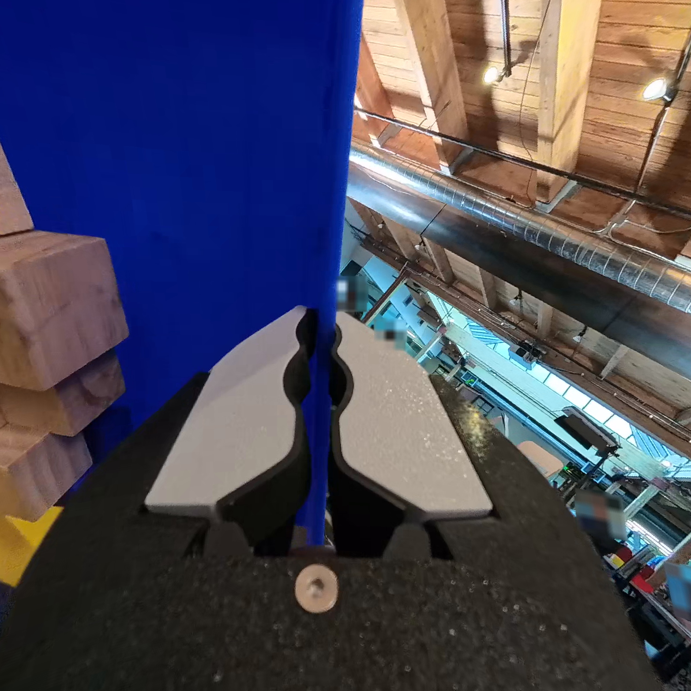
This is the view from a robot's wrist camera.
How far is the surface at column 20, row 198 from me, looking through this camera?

144 millimeters

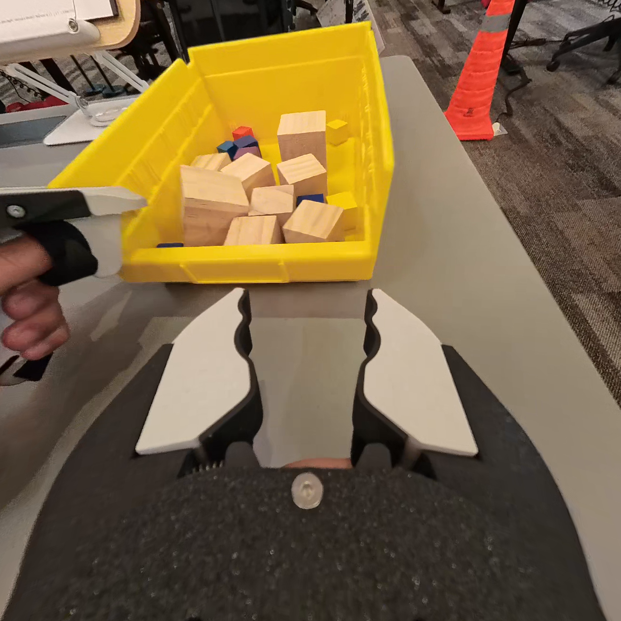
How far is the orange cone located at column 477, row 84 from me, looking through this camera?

1339 millimeters

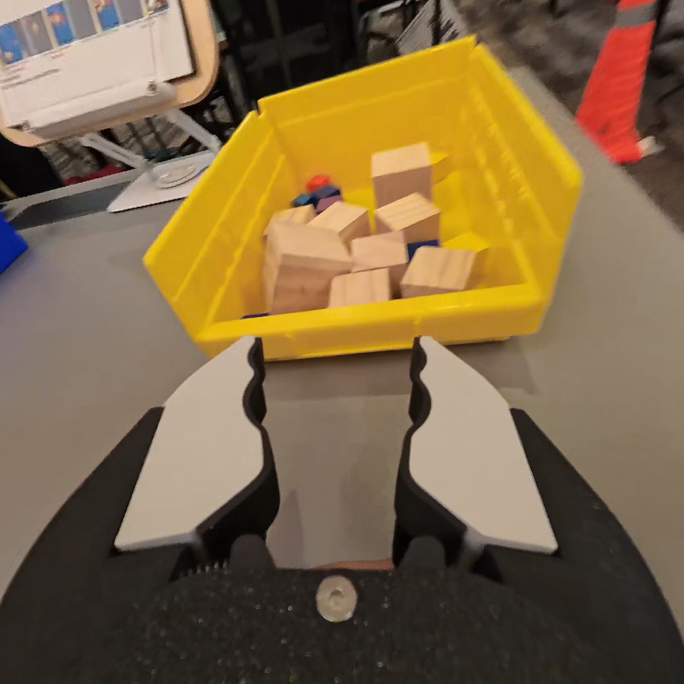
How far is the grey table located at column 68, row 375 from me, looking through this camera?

305 millimeters

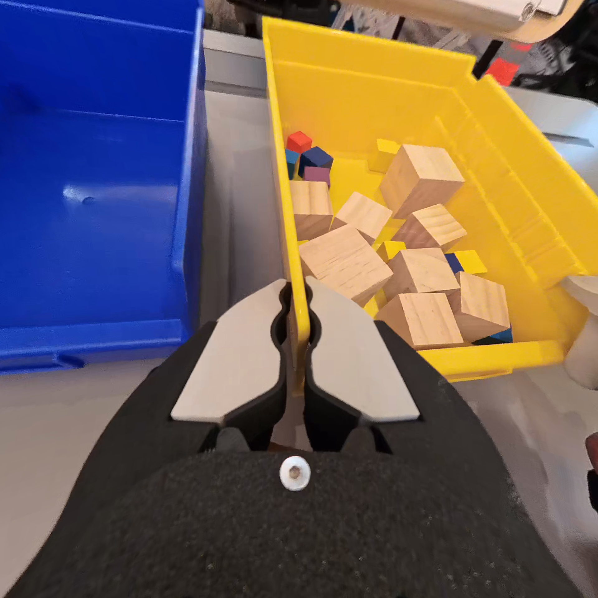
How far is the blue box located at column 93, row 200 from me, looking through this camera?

221 millimeters

